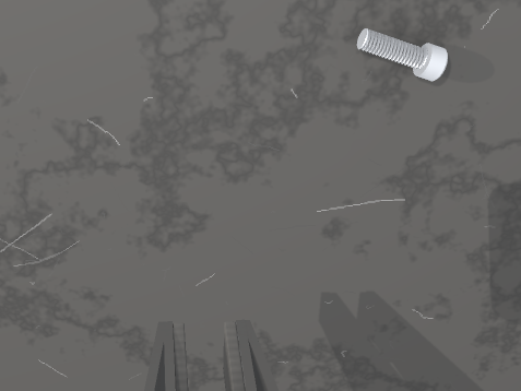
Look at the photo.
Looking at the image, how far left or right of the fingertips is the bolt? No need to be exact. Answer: Roughly 6 centimeters to the right for the bolt.
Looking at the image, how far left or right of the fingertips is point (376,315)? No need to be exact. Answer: Roughly 6 centimeters to the right for point (376,315).
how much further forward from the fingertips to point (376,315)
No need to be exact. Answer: Around 10 centimeters forward.
